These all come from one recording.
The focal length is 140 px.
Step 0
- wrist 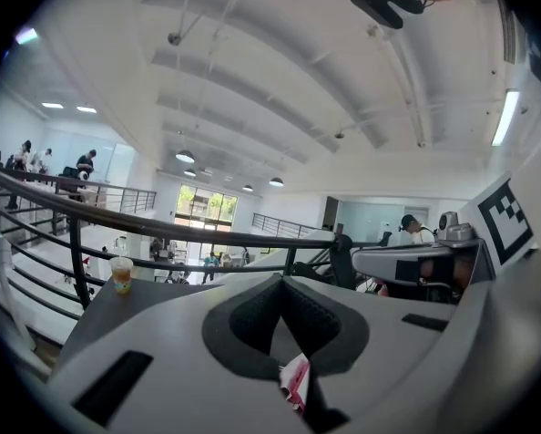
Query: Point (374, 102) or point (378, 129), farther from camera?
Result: point (378, 129)
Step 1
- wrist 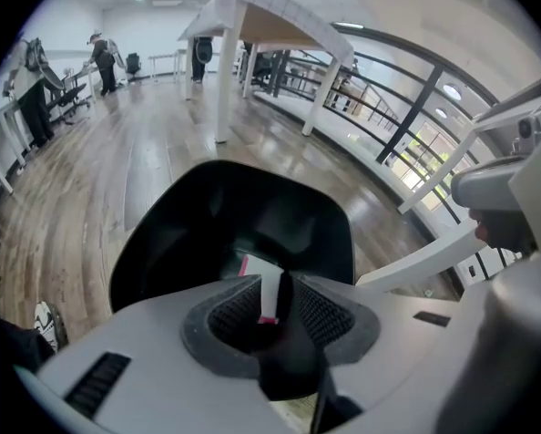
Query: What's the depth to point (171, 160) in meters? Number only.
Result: 0.52
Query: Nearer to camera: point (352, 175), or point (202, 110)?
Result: point (352, 175)
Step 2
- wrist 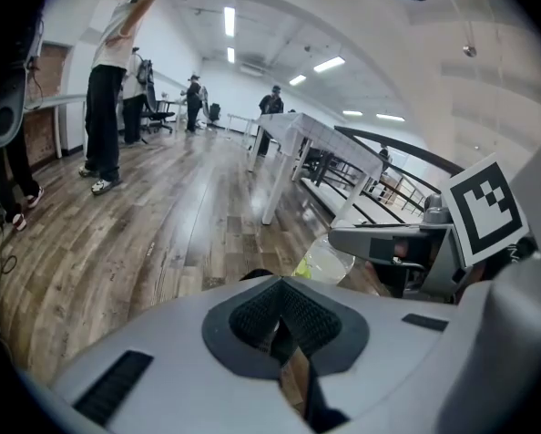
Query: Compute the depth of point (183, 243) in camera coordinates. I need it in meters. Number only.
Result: 0.67
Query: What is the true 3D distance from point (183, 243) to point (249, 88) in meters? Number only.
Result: 6.50
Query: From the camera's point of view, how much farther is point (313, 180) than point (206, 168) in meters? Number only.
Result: 0.57
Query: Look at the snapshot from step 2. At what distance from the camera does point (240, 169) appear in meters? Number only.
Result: 1.81
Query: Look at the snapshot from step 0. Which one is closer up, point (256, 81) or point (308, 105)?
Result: point (256, 81)
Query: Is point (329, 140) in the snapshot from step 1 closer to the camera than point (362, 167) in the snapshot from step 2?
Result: No
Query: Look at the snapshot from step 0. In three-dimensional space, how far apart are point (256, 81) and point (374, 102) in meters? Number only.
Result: 2.53
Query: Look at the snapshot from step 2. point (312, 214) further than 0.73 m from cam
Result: Yes
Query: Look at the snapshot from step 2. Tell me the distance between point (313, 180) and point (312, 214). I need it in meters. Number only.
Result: 0.93
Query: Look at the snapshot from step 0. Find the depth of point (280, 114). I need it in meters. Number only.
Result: 2.97
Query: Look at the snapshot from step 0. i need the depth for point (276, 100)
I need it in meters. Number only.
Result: 2.72
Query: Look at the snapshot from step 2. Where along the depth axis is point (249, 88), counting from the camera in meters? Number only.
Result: 4.33
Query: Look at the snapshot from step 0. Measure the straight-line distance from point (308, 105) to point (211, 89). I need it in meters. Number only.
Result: 2.39
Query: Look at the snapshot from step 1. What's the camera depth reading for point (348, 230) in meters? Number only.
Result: 0.16
